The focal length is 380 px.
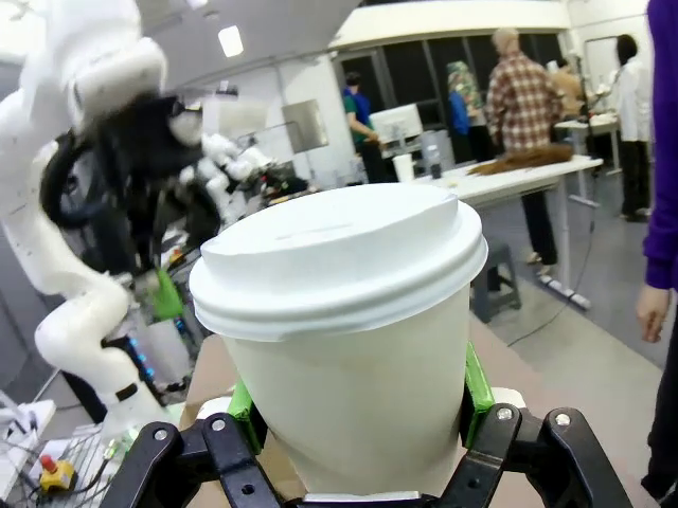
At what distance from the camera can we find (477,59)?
589.3cm

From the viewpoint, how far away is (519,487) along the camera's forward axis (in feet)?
1.168

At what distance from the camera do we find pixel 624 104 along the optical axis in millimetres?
2580

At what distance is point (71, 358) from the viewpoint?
59.9 centimetres

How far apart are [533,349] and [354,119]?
309.9 cm

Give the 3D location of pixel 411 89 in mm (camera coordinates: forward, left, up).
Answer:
(6030, -1234, 2937)

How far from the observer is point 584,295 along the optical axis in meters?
2.142

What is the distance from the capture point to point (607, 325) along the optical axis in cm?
180.4

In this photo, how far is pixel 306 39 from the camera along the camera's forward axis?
490.0 cm

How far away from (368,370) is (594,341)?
85.94 inches

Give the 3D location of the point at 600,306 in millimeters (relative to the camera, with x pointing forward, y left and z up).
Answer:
(1989, -1607, -269)

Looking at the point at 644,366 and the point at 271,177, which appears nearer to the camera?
the point at 644,366

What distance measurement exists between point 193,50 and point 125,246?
15.117 ft

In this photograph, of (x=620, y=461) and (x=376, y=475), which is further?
(x=620, y=461)

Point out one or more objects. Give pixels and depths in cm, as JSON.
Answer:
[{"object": "tall white cup", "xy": [344, 350], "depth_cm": 7.8}, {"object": "lid", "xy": [337, 255], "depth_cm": 7.3}]

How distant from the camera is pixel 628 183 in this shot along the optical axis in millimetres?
2859

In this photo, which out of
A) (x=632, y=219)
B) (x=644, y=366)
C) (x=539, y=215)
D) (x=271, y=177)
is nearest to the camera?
(x=644, y=366)

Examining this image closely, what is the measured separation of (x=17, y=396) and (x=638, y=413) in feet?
14.480
